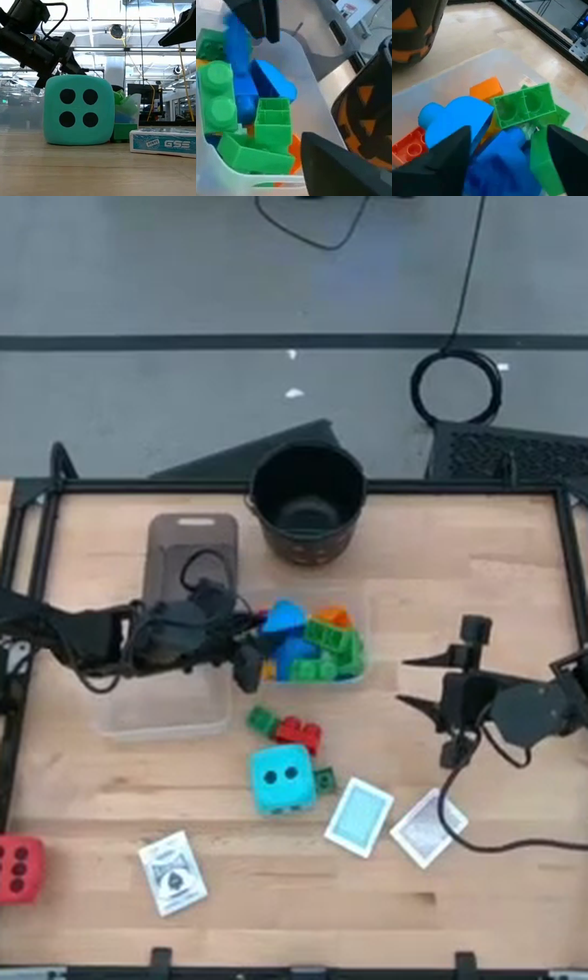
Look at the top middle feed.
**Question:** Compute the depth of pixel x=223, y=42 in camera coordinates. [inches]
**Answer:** 12.1 in

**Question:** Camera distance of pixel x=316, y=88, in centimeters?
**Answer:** 34.9 cm

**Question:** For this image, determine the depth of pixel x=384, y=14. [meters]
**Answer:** 3.725 m

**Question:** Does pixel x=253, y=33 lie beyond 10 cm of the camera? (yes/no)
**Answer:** yes

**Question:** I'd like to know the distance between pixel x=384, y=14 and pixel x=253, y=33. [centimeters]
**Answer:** 373.2 cm

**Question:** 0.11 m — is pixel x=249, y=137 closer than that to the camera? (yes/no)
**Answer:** no

